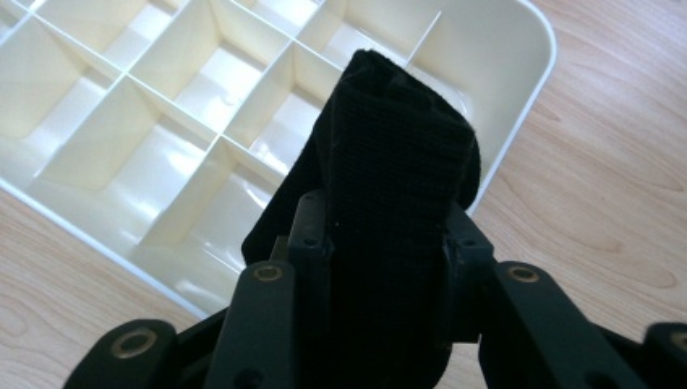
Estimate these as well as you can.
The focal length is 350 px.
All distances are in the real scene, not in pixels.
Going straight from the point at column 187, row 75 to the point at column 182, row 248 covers 0.11 m.
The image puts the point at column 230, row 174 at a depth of 0.22 m.
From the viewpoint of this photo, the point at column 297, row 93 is 0.23 m away.
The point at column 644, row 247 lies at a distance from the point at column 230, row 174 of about 0.27 m.
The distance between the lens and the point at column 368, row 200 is 0.07 m.
